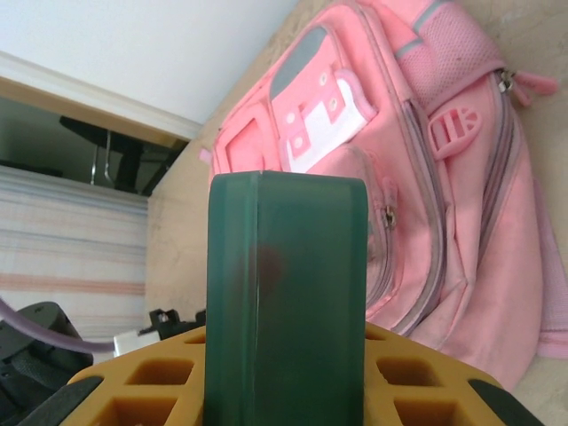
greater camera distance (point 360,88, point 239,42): Point 239,42.
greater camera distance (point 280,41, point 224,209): Point 280,41.
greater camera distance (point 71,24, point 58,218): Point 58,218.
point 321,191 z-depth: 6.4 centimetres.
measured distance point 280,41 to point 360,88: 33.7 centimetres.
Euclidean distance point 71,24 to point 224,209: 69.3 centimetres.
